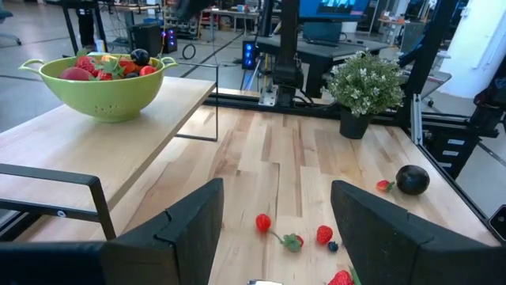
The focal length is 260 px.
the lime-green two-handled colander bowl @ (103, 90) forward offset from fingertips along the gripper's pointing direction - 20.1 centimetres
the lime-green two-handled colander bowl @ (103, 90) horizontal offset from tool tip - left by 18.8 centimetres
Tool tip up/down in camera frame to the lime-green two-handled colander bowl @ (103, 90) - up
